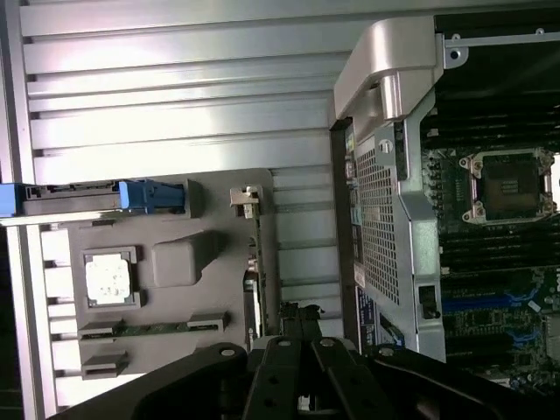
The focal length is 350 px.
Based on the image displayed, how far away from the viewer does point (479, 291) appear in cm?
35.4

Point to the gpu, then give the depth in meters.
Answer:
(255,276), 0.297 meters

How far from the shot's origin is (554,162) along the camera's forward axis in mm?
346

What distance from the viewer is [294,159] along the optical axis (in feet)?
1.21

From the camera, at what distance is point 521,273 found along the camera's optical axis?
0.35 metres

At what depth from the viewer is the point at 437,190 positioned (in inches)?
13.87

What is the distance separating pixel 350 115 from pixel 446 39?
0.11 m

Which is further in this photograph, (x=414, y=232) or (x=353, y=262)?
(x=353, y=262)

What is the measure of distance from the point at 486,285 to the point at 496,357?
0.252 ft

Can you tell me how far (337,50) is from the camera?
36.4cm

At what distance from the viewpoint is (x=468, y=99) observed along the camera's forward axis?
0.35 m

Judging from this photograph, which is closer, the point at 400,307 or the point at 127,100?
the point at 400,307

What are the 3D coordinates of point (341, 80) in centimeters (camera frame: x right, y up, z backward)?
(5.2, 11.1, -28.3)

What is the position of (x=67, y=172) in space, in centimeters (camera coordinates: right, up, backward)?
(-22.8, 4.5, -36.9)

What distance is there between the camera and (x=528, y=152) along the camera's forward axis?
352 mm

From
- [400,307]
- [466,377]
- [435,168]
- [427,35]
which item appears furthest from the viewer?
[435,168]

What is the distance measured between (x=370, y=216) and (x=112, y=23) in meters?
0.34

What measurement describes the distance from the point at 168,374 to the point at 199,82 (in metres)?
0.34
